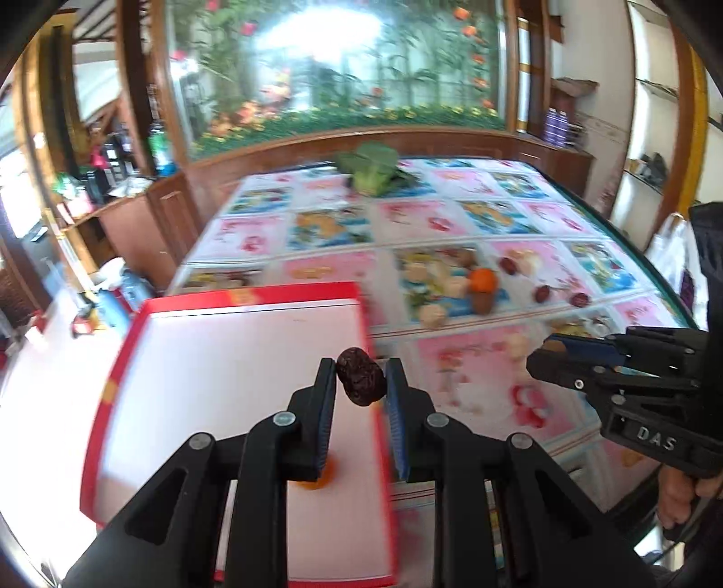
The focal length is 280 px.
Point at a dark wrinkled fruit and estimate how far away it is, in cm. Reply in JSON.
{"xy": [362, 378], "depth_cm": 11.2}
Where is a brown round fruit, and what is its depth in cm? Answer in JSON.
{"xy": [543, 292], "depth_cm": 26.5}
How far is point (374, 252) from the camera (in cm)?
35.8
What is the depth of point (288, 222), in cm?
44.0
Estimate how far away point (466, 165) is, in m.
0.59
